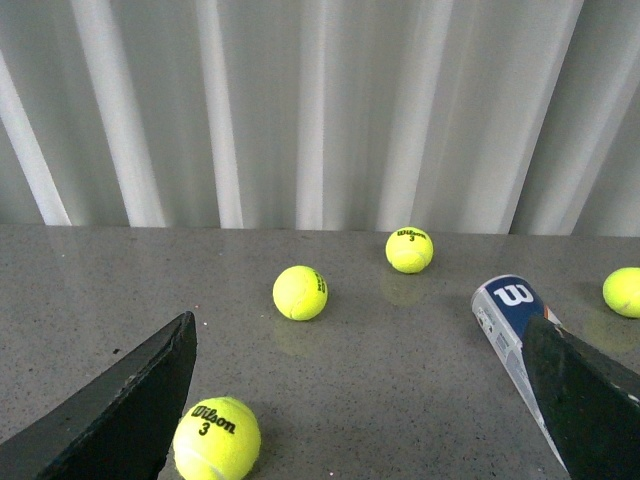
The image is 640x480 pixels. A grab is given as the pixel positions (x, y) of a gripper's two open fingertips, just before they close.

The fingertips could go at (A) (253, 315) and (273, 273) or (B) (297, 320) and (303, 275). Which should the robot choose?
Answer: B

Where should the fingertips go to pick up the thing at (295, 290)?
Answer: [[264, 292], [335, 298]]

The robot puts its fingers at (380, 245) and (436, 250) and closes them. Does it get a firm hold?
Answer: Yes

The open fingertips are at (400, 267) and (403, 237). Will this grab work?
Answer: Yes

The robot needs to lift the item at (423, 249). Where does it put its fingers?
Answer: [[380, 251], [439, 255]]

